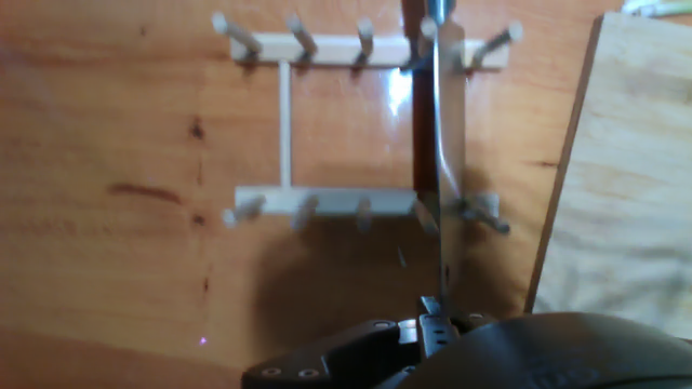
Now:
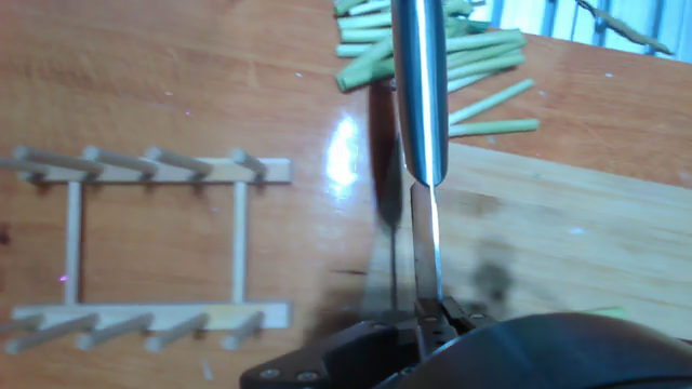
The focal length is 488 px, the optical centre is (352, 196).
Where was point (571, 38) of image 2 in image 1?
out of view
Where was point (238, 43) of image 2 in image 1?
out of view
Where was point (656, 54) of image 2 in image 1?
out of view
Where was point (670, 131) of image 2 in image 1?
out of view
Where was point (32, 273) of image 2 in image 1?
[232, 167]
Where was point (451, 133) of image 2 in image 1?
[665, 15]
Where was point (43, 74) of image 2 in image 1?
out of view
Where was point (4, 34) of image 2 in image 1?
out of view
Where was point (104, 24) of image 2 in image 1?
out of view
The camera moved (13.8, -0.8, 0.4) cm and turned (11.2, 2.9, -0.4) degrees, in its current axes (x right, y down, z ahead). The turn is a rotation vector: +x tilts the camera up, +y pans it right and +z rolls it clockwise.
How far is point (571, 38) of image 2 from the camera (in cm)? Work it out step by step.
In image 1: out of view, so can't triangulate
Depth ≈ 41.5 cm
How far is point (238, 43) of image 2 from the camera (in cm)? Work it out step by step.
In image 1: out of view, so can't triangulate
Depth ≈ 41.0 cm
